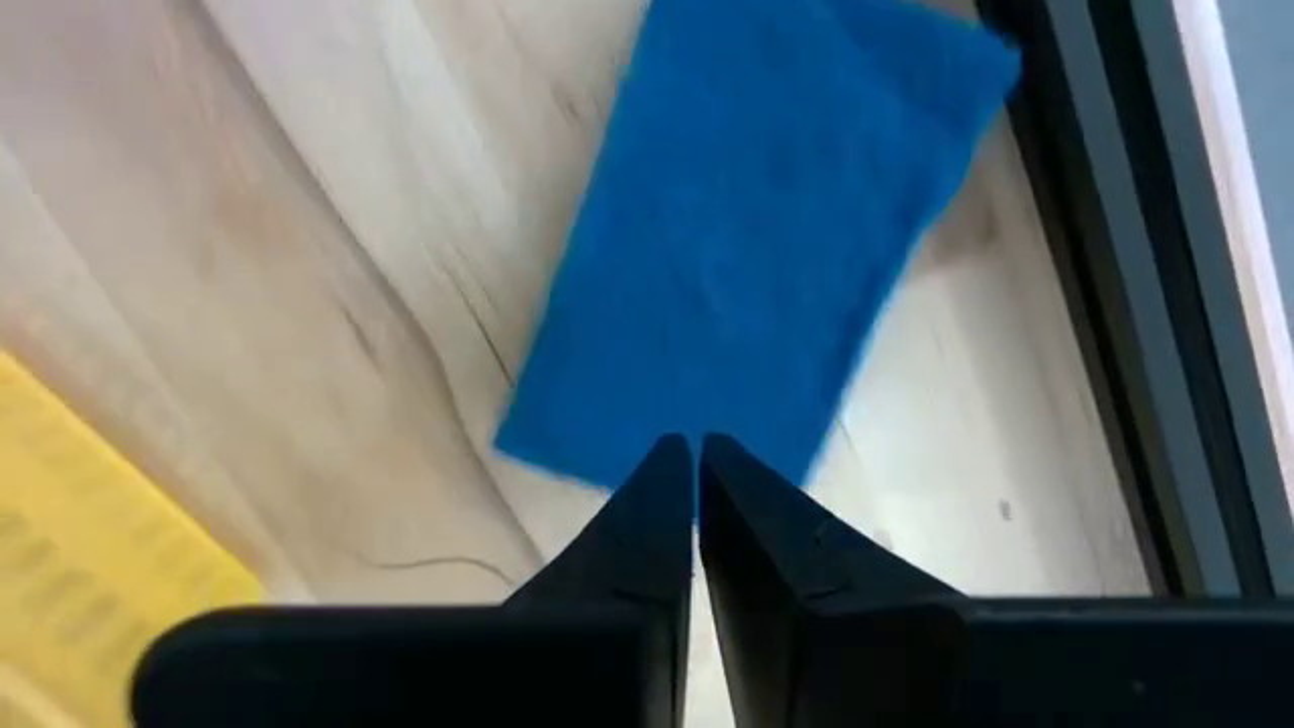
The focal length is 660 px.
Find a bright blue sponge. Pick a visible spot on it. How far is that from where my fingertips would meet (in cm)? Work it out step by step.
Where the fingertips would meet: at (707, 469), depth ≈ 10.9 cm
Bright blue sponge: at (757, 225), depth ≈ 12.7 cm
Ahead = object depth - fingertip depth = 12.7 - 10.9 = 1.8 cm
Right of the fingertips ≈ 1.1 cm
Down from the fingertips ≈ -4.4 cm
Distance = √(ahead² + right² + down²) = √(1.8² + 1.1² + (-4.4)²) = 4.9 cm
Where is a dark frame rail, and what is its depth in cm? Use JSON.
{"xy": [1133, 304], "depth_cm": 12.4}
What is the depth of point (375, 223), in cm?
13.6
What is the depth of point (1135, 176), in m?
0.118
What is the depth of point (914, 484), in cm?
15.0
